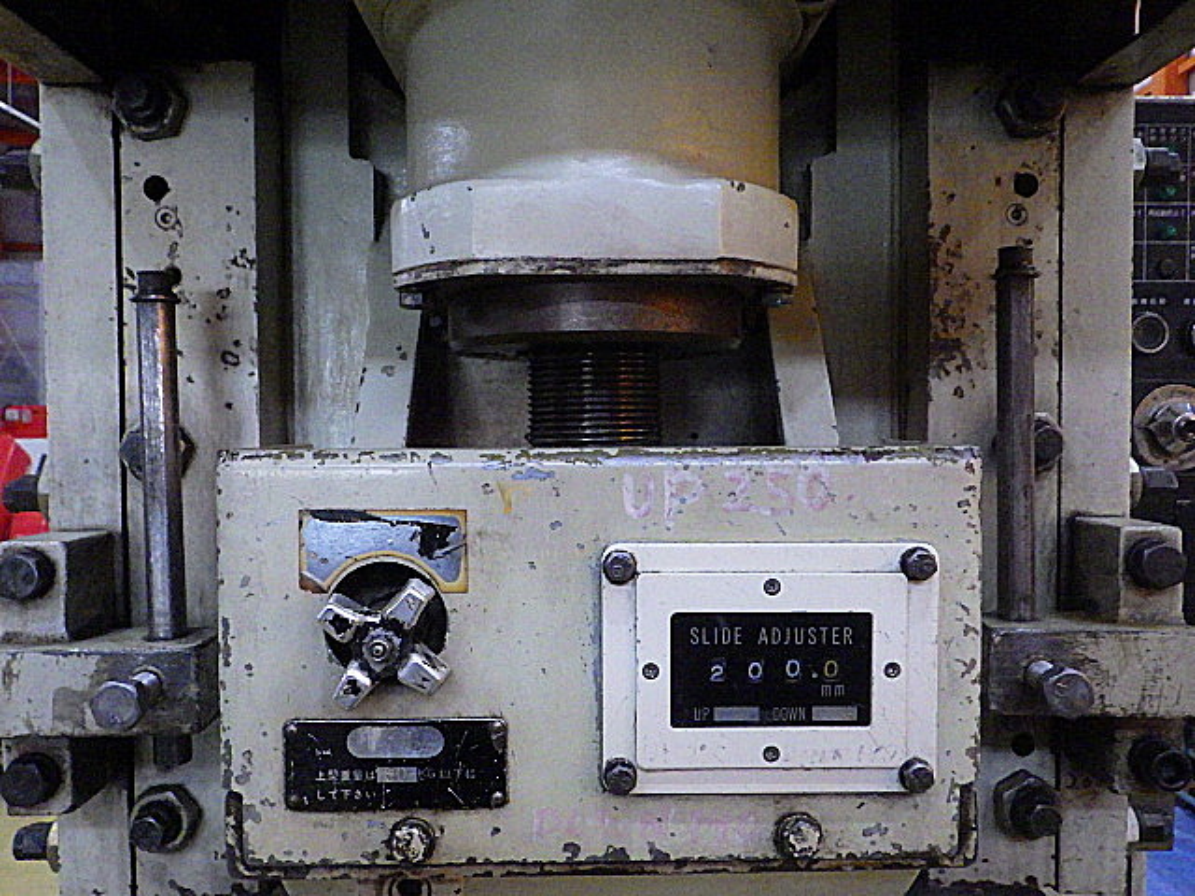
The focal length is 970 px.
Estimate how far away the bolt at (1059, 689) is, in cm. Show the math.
Edge pixels: (1027, 685), (1092, 685)
True size ≈ 3.0 cm
Size in the image = 1092 - 1027 = 65 px
Depth = focal length * true size / size in the image = 970 * 3.0 / 65 = 44.8 cm
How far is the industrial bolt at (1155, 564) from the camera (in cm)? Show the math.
Edge pixels: (1124, 564), (1185, 564)
True size ≈ 3.0 cm
Size in the image = 1185 - 1124 = 61 px
Depth = focal length * true size / size in the image = 970 * 3.0 / 61 = 47.7 cm
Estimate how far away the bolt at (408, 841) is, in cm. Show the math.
Edge pixels: (387, 841), (436, 841)
True size ≈ 2.4 cm
Size in the image = 436 - 387 = 49 px
Depth = focal length * true size / size in the image = 970 * 2.4 / 49 = 47.5 cm
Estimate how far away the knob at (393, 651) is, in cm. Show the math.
Edge pixels: (318, 618), (438, 596)
True size ≈ 5.6 cm
Size in the image = sqrt((438 - 318)^2 + (618 - 596)^2) = 122 px
Depth = focal length * true size / size in the image = 970 * 5.6 / 122 = 44.5 cm
